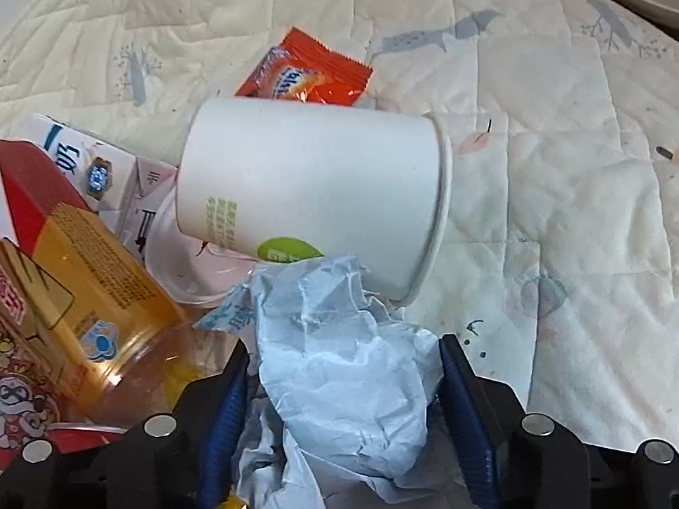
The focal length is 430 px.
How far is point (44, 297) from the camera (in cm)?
13.4
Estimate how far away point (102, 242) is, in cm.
15.9
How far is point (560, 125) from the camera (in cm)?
19.0
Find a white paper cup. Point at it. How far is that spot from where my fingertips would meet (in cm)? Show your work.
Where the fingertips would meet: pixel (348, 354), depth: about 12.9 cm
White paper cup: pixel (277, 181), depth: about 12.7 cm
Forward = object depth - fingertip depth = 12.7 - 12.9 = -0.2 cm
Right of the fingertips: about -2.1 cm
Down from the fingertips: about -5.3 cm
Straight-line distance = sqrt(forward^2 + right^2 + down^2) = sqrt((-0.2)^2 + (-2.1)^2 + (-5.3)^2) = 5.7 cm
